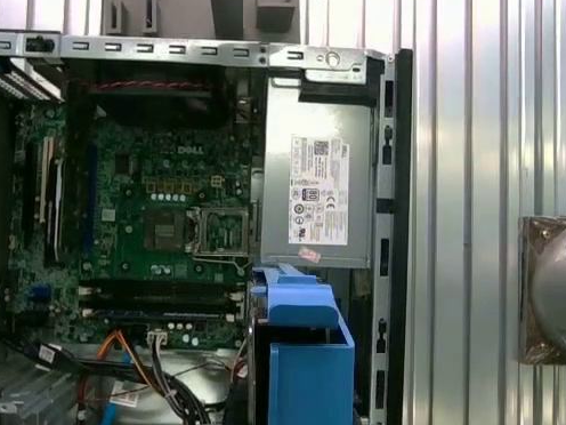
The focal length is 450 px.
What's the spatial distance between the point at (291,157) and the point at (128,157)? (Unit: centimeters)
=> Around 20.9 cm, point to point.
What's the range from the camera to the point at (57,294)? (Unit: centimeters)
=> Approximately 44.1 cm.
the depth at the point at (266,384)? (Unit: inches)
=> Roughly 4.4 in from the viewpoint.
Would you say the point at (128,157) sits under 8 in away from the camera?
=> No
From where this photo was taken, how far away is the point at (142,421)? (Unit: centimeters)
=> About 45.8 cm.
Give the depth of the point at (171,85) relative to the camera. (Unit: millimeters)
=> That's 319 mm.
